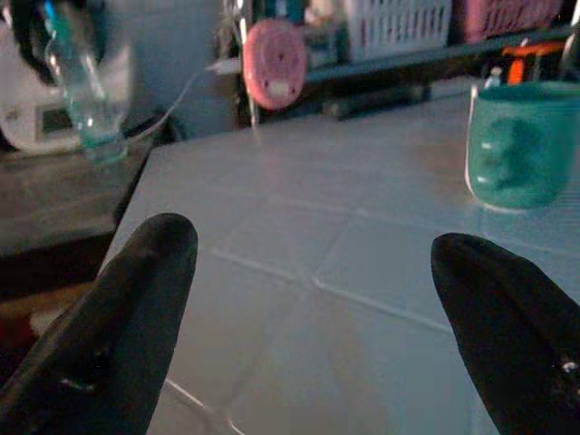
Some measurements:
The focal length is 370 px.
Q1. Can you see whether the point at column 381, row 254 or the point at column 230, row 235 is farther from the camera?
a: the point at column 230, row 235
b: the point at column 381, row 254
A1. a

Q2. Which is further off, the point at column 53, row 40 or the point at column 388, row 198?
a: the point at column 388, row 198
b: the point at column 53, row 40
A2. b

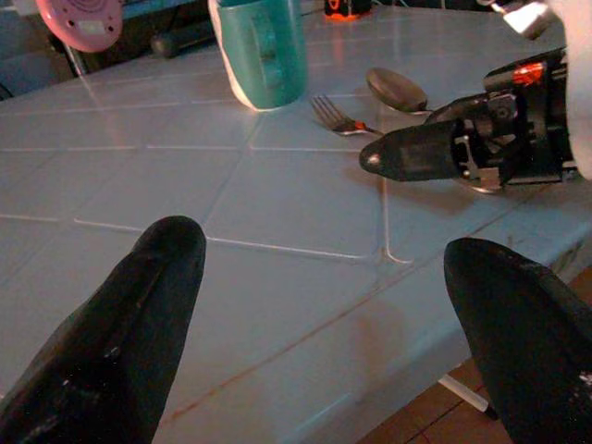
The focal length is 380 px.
Q3. Can you see whether the point at column 450, row 346 or the point at column 314, row 118 is farther from the camera?
a: the point at column 450, row 346
b: the point at column 314, row 118
A3. b

Q4. Which is further off, the point at column 131, row 82 or the point at column 339, row 216?
a: the point at column 131, row 82
b: the point at column 339, row 216
A4. a

